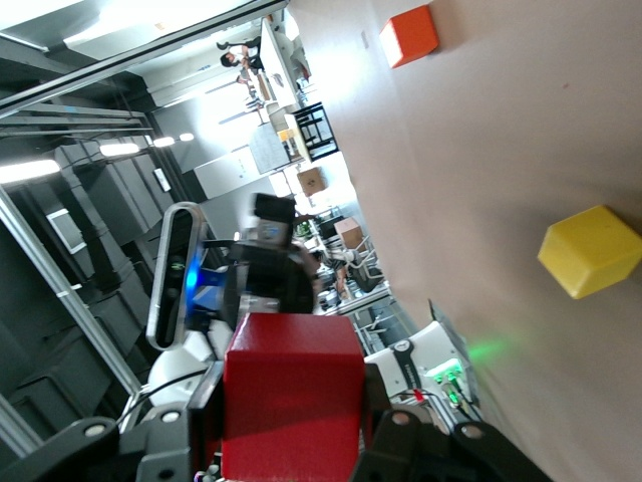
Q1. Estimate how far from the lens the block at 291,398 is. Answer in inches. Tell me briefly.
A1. The block at 291,398 sits 5.3 inches from the camera.

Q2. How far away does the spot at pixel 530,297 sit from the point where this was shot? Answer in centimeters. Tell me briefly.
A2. The spot at pixel 530,297 lies at roughly 50.0 centimeters from the camera.

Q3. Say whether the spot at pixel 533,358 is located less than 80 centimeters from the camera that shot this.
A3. yes

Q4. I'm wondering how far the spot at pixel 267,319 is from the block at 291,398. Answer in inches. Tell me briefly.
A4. Going straight from the block at 291,398 to the spot at pixel 267,319 covers 1.6 inches.

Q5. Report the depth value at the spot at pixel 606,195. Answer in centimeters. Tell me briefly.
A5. Along the camera's viewing axis, the spot at pixel 606,195 is 31.2 centimeters out.

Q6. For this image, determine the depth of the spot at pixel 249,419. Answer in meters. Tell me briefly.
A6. The z-distance from the camera to the spot at pixel 249,419 is 0.136 meters.

